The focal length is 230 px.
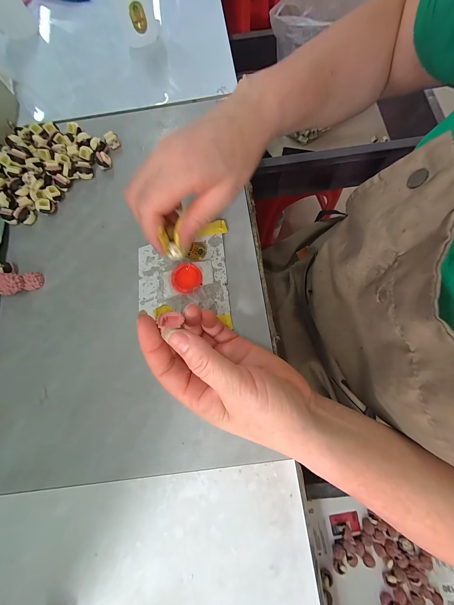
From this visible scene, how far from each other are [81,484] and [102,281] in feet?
0.596

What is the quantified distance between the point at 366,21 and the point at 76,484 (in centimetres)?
47.4

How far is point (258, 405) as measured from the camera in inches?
5.81

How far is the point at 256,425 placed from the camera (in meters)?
0.152

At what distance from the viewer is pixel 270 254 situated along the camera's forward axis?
1.349 feet

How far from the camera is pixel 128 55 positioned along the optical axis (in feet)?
1.026

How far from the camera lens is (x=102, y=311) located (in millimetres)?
233

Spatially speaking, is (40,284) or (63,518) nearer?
(63,518)

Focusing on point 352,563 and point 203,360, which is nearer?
point 203,360

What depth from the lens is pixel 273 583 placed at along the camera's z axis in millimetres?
177

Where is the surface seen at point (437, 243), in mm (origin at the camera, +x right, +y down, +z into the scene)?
(128, -36, 142)

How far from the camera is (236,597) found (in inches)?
6.93

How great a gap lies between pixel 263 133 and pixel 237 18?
4.692 ft

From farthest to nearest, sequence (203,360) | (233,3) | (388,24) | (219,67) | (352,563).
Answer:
(233,3), (352,563), (219,67), (388,24), (203,360)

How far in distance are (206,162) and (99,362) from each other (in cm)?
19.5

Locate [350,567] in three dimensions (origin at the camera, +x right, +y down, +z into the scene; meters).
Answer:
(0.217, 0.465, 0.407)

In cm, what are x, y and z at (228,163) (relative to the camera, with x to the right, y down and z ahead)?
(0.1, -10.1, 16.9)

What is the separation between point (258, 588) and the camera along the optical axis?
0.177 m

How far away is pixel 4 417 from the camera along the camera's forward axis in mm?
213

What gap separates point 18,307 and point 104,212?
0.131 m

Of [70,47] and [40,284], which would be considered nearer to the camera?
[40,284]

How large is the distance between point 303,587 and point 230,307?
22.3 centimetres

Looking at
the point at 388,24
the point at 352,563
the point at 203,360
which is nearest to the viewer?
the point at 203,360
